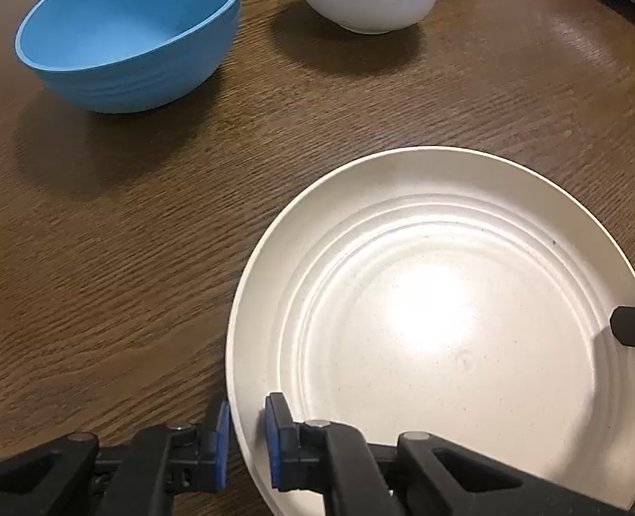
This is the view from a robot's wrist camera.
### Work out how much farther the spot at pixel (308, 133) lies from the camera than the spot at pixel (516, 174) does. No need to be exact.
63 mm.

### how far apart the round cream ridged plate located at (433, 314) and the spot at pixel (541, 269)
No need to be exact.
65 mm.

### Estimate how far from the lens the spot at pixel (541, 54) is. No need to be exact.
327 mm.

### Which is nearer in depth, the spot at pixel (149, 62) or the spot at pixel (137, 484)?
The spot at pixel (137, 484).

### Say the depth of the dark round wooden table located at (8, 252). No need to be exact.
226 mm.

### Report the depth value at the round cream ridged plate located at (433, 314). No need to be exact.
199 mm.

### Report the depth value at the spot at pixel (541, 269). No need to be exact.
210 mm.

